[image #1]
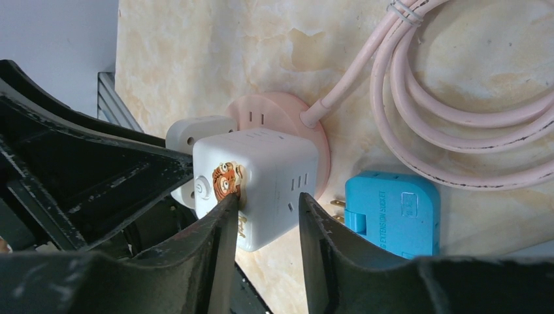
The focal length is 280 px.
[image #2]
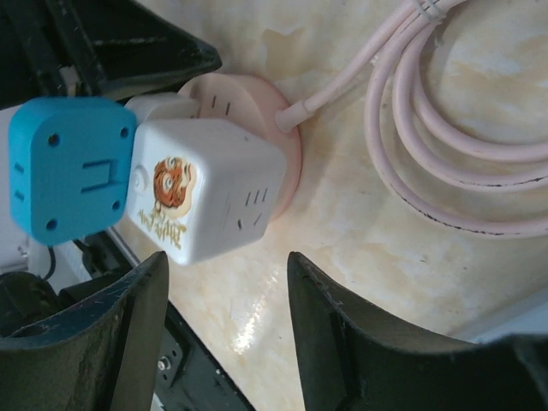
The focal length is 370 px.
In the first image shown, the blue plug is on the right.
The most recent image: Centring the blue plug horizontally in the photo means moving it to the right.
